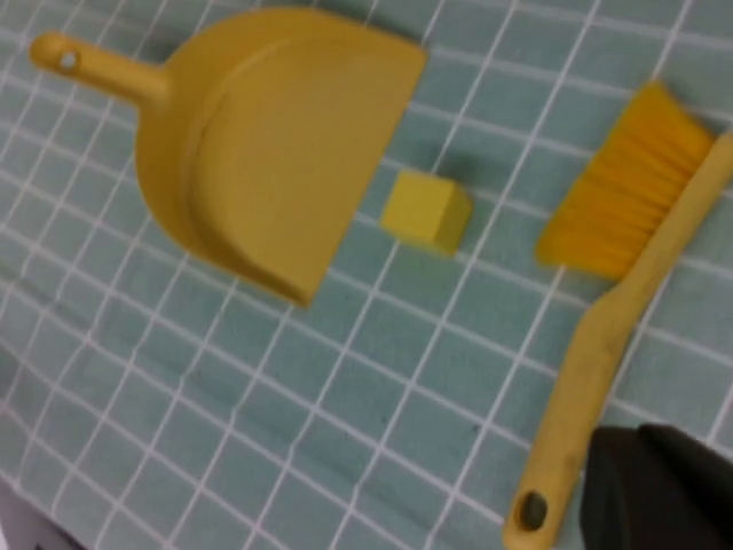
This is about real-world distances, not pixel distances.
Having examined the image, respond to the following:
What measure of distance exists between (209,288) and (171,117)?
0.420 feet

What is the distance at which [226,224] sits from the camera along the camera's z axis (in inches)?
18.47

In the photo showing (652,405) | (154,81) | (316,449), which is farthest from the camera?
(154,81)

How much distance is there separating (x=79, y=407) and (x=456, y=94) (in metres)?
0.328

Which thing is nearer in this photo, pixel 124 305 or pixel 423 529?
pixel 423 529

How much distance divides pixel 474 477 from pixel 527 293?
100mm

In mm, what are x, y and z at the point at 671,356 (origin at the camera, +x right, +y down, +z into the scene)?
(148, 32, 337)

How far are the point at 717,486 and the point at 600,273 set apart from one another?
272 mm

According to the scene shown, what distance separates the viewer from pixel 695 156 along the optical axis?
346 mm

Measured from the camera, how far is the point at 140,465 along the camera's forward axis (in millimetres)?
452

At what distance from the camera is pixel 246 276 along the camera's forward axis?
0.449 metres

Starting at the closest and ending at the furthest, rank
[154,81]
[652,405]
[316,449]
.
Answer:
[652,405] < [316,449] < [154,81]

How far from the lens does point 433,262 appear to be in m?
0.399

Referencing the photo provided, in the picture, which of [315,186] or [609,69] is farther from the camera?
[315,186]

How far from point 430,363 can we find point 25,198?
364 mm

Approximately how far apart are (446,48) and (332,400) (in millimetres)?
225

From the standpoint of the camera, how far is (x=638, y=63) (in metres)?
0.379

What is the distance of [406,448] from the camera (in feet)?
1.245

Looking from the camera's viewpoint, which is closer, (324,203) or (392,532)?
(392,532)

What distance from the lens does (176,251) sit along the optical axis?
0.481m

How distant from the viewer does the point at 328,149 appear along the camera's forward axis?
0.450m

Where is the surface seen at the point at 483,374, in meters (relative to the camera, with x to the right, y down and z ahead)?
(0.064, 0.045, 0.371)

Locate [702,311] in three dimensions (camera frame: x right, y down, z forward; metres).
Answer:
(0.162, 0.010, 0.337)
